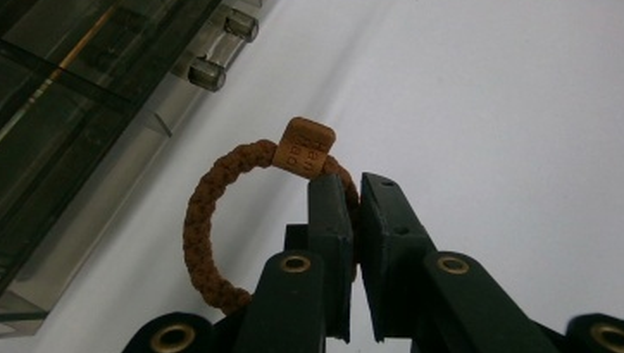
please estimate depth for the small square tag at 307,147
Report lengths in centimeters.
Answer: Around 9.3 centimeters.
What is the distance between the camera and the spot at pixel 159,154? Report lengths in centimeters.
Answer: Around 22.3 centimeters.
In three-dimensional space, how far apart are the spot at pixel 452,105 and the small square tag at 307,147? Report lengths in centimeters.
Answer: Around 17.6 centimeters.
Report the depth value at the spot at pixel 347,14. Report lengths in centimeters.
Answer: Around 26.0 centimeters.
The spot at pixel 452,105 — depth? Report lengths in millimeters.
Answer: Around 238 millimeters.
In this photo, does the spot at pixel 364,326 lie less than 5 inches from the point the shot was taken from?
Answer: No.
